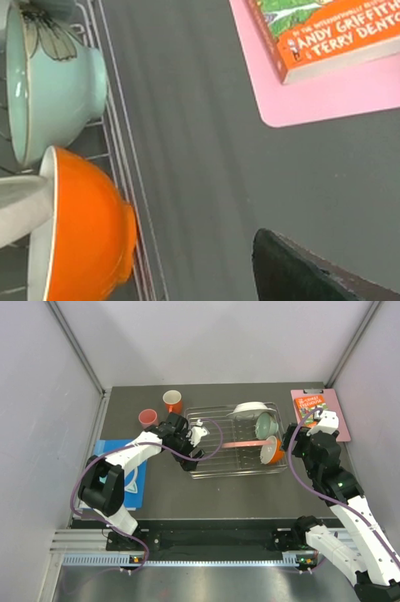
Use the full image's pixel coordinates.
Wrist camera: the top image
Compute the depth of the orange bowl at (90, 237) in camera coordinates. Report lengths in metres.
I'd estimate 0.284 metres.
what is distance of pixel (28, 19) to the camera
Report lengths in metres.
About 0.328 metres from the camera.
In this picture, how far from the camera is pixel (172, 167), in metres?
About 0.435 metres.
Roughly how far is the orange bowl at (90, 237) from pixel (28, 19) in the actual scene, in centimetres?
About 15.1 centimetres.
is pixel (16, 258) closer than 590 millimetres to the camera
yes
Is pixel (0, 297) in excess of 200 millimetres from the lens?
yes
